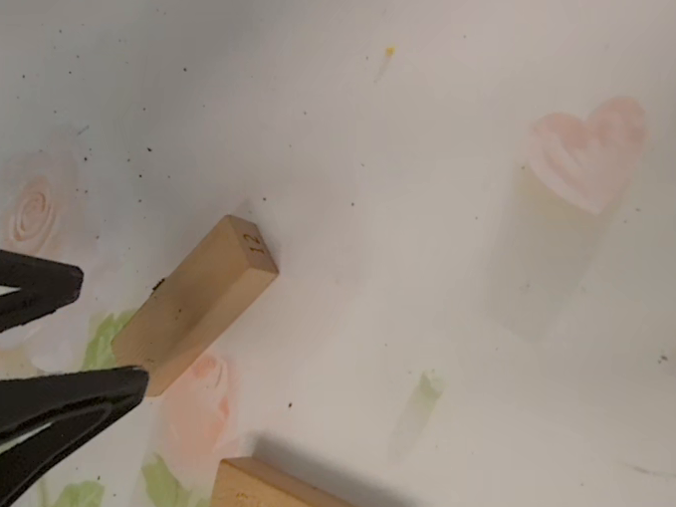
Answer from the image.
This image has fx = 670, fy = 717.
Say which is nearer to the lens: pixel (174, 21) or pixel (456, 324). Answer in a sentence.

Pixel (456, 324) is closer to the camera.

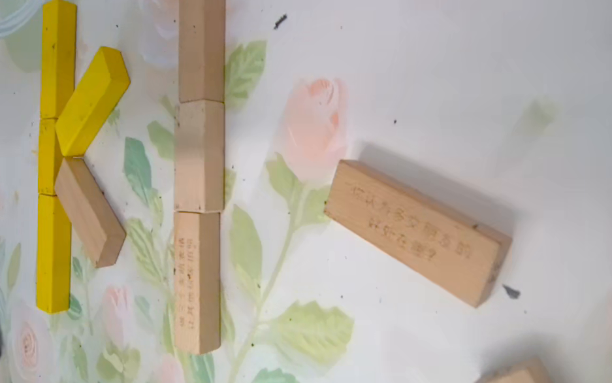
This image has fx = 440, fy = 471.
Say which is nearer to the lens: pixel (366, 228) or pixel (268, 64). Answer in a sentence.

Pixel (366, 228) is closer to the camera.

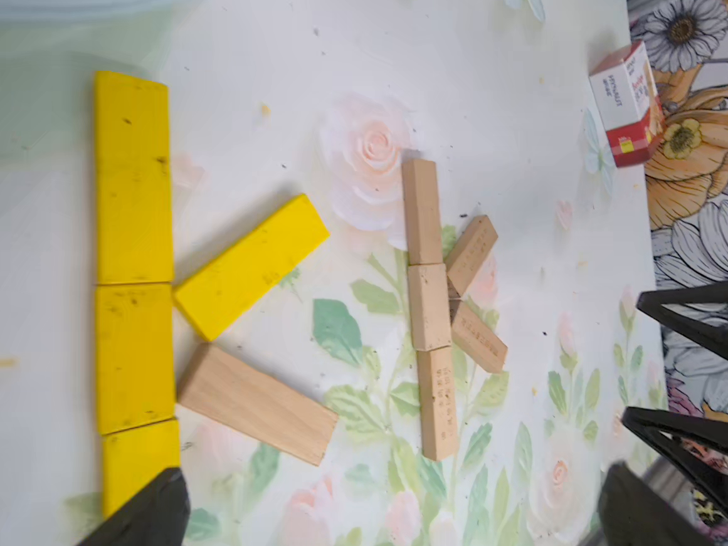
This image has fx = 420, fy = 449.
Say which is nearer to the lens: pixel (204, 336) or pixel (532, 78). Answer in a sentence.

Pixel (204, 336) is closer to the camera.

